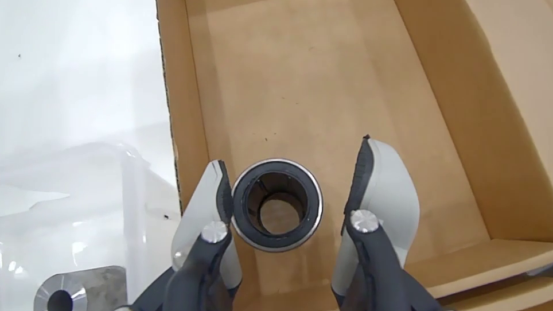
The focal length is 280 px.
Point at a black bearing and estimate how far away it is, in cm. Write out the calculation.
Location: (244, 209)
Edges: (277, 158), (279, 252)
Apparent size = √((279 − 277)² + (252 − 158)²) = 94 px
Physical size ≈ 5.0 cm
Depth = focal length × physical size / apparent size = 280 × 5.0 / 94 = 14.9 cm
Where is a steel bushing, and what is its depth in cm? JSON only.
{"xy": [65, 306], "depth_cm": 15.5}
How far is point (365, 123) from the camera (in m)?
0.231
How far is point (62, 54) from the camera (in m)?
0.259
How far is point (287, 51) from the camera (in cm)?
25.1
